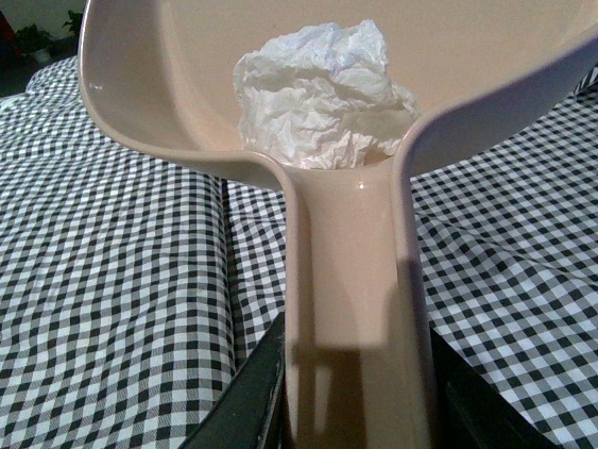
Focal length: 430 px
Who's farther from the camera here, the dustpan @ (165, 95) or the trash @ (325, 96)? the dustpan
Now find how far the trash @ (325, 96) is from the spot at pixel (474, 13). approximately 8.2 centimetres
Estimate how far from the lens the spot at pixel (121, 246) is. approximately 51.5 centimetres
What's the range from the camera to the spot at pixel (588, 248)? approximately 46.0 centimetres
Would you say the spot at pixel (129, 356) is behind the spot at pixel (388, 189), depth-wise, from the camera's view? yes
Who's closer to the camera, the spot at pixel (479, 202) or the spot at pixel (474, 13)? the spot at pixel (474, 13)
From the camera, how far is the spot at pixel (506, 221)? approximately 52.1 centimetres
